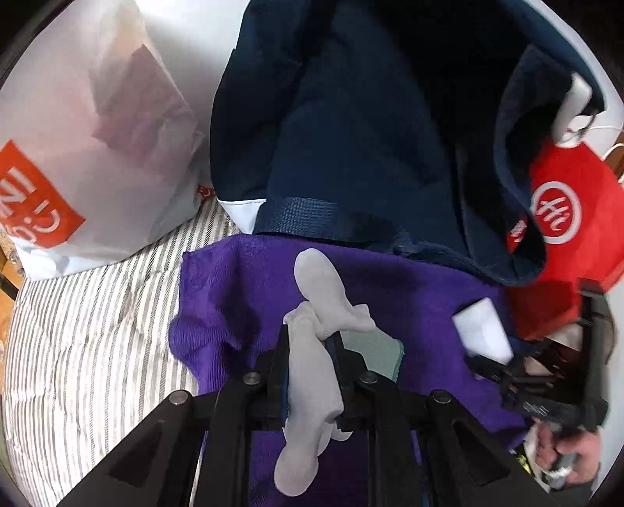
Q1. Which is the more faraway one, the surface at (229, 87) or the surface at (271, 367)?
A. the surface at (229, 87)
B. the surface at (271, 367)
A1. A

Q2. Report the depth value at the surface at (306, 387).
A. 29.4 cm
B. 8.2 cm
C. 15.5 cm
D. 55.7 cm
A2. B

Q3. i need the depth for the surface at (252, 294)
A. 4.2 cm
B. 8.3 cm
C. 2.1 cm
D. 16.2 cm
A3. D

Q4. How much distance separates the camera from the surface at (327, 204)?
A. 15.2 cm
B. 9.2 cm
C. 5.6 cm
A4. A

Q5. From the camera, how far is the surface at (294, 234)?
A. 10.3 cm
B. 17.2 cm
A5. B

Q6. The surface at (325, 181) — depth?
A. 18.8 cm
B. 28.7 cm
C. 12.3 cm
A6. A

